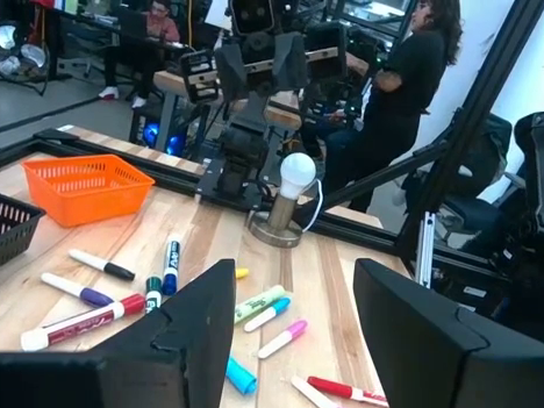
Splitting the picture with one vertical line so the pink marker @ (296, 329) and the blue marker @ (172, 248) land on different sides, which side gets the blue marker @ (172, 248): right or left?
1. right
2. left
2
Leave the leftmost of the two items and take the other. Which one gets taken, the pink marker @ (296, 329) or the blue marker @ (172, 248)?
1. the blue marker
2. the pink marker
2
